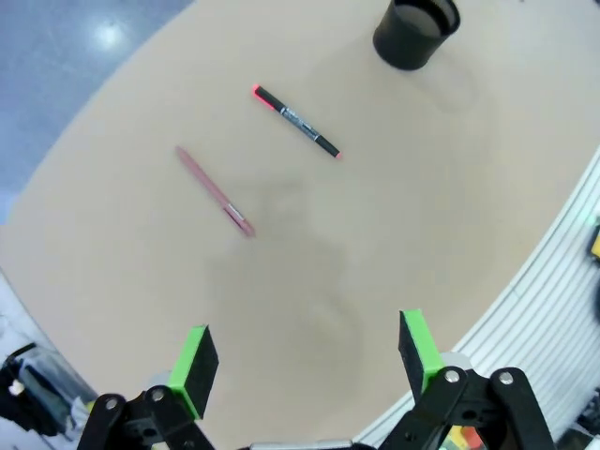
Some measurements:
(1) which one closer to camera, the point at column 422, row 352 or the worktop at column 394, row 243?
Solution: point at column 422, row 352
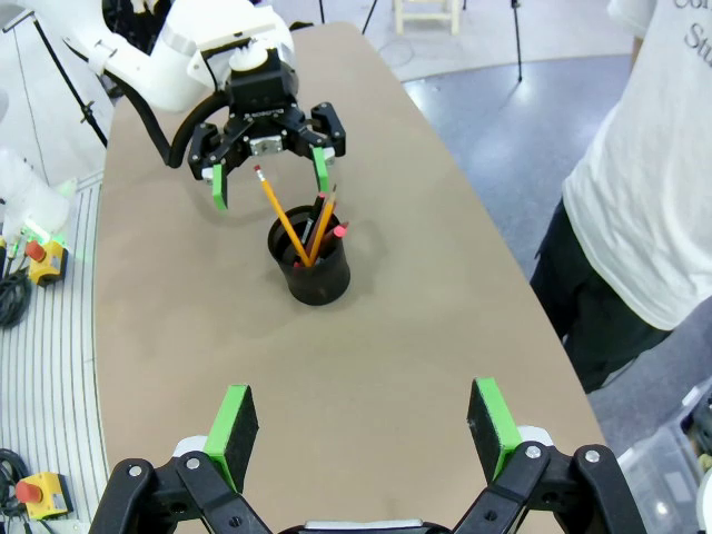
(2) which one closer to camera, the point at column 88, row 213 or the pens at column 310, row 223?
Solution: pens at column 310, row 223
